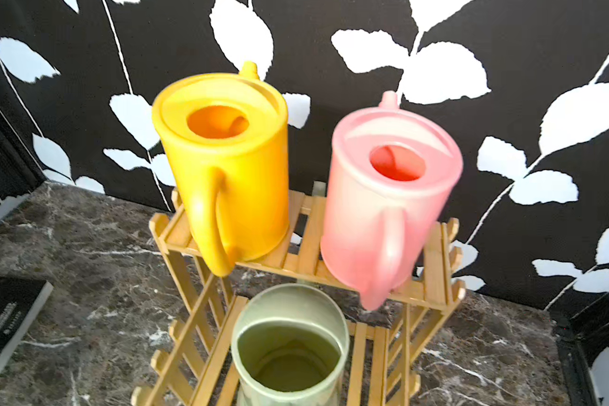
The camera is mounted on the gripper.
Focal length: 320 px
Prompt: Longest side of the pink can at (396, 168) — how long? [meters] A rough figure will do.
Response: About 0.14 meters.

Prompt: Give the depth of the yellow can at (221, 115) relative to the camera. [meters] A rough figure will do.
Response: About 0.24 meters.

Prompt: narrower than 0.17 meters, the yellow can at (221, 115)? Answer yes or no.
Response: Yes.

